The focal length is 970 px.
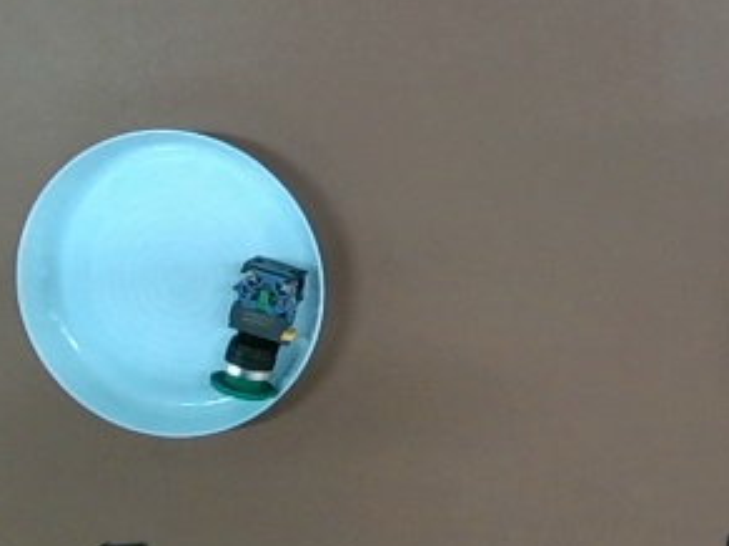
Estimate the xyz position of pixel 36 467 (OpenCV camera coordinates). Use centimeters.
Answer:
(-20.3, 12.0, 65.8)

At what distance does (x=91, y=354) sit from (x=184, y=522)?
12.1 centimetres

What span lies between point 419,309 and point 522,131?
0.405 feet

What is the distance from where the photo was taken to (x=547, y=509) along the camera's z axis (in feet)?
1.964

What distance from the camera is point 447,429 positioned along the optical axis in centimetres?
60.1

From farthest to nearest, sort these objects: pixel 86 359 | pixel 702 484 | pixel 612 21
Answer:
1. pixel 86 359
2. pixel 702 484
3. pixel 612 21

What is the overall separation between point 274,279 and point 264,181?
5.9cm

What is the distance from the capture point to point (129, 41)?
591 mm

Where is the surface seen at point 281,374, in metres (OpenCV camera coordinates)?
(-0.047, 0.059, 0.597)

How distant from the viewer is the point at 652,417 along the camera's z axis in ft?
1.885

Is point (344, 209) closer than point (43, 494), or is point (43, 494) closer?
point (344, 209)

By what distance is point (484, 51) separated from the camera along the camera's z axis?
551mm

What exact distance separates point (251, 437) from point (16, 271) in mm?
177

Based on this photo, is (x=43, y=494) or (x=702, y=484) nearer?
(x=702, y=484)

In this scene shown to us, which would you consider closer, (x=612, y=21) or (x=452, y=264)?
(x=612, y=21)

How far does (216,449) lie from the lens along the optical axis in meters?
0.632

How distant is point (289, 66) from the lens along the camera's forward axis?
0.575 m

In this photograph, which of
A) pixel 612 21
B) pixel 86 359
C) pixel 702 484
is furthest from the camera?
pixel 86 359

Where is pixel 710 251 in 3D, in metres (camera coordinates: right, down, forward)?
(0.202, -0.012, 0.548)

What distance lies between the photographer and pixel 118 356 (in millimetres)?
628

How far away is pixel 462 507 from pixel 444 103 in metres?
0.247

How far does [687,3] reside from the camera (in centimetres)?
52.3

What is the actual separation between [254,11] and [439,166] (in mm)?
142
